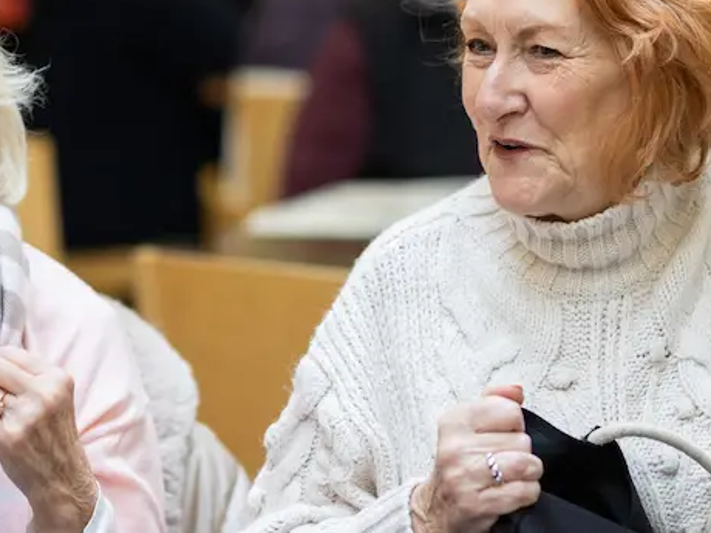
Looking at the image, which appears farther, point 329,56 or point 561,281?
point 329,56

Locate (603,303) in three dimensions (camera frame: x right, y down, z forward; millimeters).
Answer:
(273, 41, 2180)

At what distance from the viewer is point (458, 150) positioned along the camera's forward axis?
420 cm

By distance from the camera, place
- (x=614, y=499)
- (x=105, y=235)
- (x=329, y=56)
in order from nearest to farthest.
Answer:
1. (x=614, y=499)
2. (x=329, y=56)
3. (x=105, y=235)

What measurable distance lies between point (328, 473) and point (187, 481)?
0.29 m

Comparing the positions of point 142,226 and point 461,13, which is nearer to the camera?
point 461,13

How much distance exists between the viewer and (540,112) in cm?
216

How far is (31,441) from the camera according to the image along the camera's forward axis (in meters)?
1.99

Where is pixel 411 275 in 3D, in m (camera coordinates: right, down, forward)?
(0.06, 0.01, 2.27)

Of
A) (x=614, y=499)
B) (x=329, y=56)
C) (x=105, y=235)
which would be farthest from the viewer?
(x=105, y=235)

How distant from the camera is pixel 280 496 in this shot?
2230mm

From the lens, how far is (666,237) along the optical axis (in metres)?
2.20

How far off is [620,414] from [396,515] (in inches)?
11.0

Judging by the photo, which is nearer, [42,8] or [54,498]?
[54,498]

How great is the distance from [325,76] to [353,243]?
34.5 inches

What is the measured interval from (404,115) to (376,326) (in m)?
2.06

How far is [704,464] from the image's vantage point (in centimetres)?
196

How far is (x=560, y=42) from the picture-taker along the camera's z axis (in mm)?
2157

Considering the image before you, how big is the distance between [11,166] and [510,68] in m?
0.63

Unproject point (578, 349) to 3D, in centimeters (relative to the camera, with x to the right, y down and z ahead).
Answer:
(25, 9, 217)

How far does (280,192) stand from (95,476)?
2.49 meters

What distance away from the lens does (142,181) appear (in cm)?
567

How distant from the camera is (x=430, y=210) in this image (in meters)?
2.34
